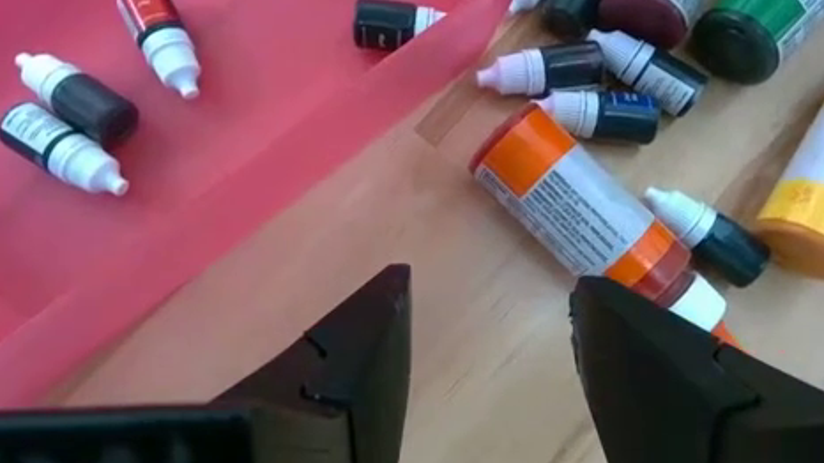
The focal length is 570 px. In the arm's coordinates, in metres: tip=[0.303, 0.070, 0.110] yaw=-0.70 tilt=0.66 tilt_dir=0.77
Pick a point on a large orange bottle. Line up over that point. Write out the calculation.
Large orange bottle: pixel (564, 197)
Spot straight below the gripper: (454, 332)
Gap right in the image ≈ 0.033 m
Gap up in the image ≈ 0.041 m
Image right, in the arm's axes = (cos(yaw), sin(yaw)) = (cos(-0.70), sin(-0.70)) = (0.765, -0.644)
Image up, in the arm's axes = (-sin(yaw), cos(yaw)) = (0.644, 0.765)
Move = gap right × image right + gap up × image up = 0.033 × (0.765, -0.644) + 0.041 × (0.644, 0.765) = (0.052, 0.010) m
Target = tip + move = (0.303, 0.070) + (0.052, 0.010) = (0.355, 0.080) m
Distance to move = √(0.052² + 0.010²) = 0.053 m
Lined up before moving (within 0.02 m)? 0.053 ≥ 0.02, so no
